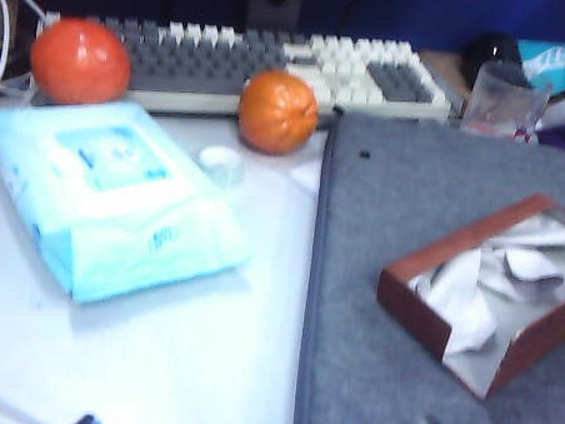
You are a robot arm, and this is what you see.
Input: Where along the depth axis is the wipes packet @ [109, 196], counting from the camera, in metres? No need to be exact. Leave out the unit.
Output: 0.38
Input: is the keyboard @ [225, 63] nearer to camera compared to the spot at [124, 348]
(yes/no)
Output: no
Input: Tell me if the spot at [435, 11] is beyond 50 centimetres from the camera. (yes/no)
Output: yes
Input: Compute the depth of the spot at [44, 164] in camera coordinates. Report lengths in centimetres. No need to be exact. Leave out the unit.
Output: 40
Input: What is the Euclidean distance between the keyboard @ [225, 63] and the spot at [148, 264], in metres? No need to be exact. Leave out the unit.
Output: 0.31
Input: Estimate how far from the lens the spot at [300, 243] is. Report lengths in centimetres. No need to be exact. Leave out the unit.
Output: 44
